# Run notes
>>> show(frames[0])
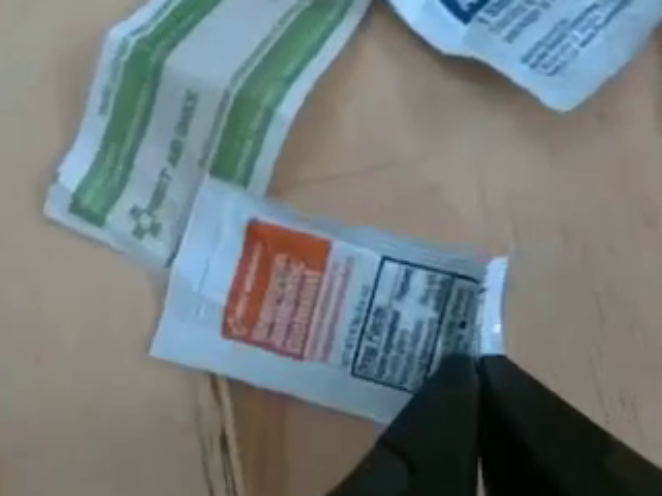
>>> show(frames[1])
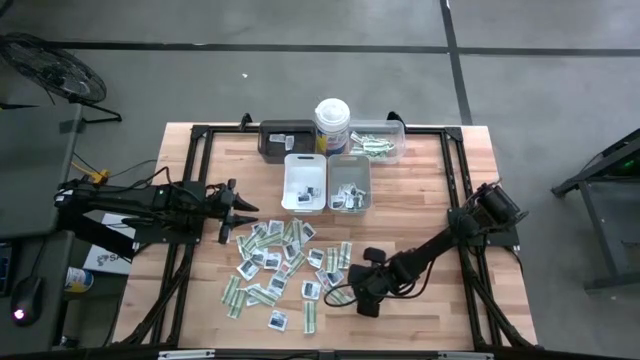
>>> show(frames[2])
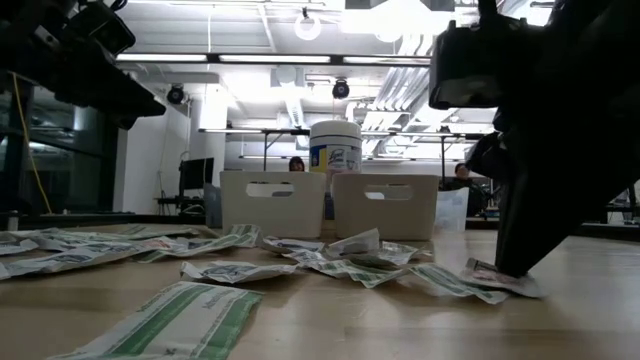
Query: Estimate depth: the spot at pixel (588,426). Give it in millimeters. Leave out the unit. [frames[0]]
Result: 73
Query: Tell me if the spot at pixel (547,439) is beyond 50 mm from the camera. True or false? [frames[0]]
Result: True.
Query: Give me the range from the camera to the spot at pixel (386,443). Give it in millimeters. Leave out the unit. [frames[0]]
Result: 74
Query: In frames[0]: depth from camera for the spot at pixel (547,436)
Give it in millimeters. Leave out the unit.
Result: 73
